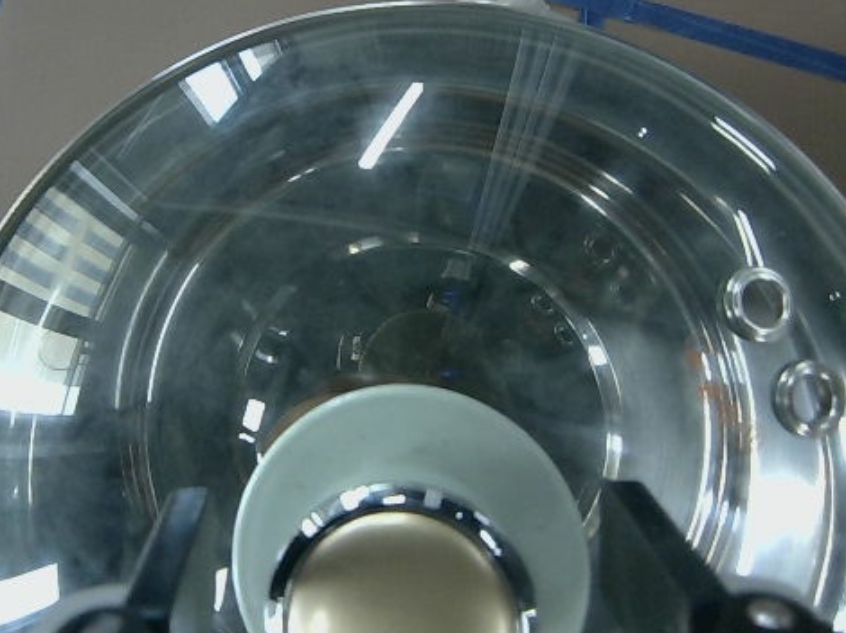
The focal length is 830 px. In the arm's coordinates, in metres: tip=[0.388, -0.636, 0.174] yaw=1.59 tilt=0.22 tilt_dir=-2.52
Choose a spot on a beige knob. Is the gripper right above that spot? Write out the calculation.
Beige knob: at (395, 576)
Where the gripper would land: (404, 518)
Gap right in the image ≈ 0.000 m
Gap up in the image ≈ -0.004 m
Image right, in the arm's axes = (cos(yaw), sin(yaw)) = (cos(1.59), sin(1.59)) = (-0.019, 1.000)
Image up, in the arm's axes = (-sin(yaw), cos(yaw)) = (-1.000, -0.019)
Move = gap right × image right + gap up × image up = 0.000 × (-0.019, 1.000) + (-0.004) × (-1.000, -0.019) = (0.004, 0.000) m
Target = tip + move = (0.388, -0.636) + (0.004, 0.000) = (0.392, -0.636) m
Length of the move = √(0.004² + 0.000²) = 0.004 m
Lined up (within 0.02 m)? 0.004 < 0.02, so yes
